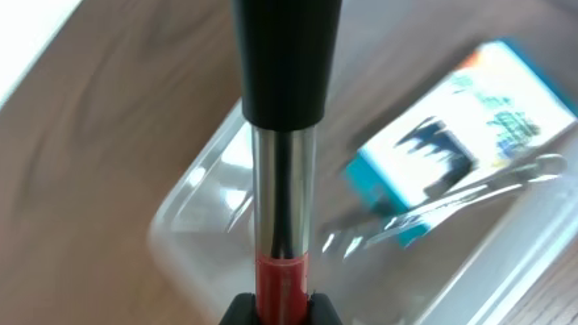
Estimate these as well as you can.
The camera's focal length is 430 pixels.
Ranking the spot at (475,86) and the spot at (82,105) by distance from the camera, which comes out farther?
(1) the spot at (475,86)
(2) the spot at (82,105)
(2) the spot at (82,105)
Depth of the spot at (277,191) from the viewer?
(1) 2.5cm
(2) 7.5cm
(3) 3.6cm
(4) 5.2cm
(2) 7.5cm
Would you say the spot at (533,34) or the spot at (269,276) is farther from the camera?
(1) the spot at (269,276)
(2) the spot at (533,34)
(2) the spot at (533,34)
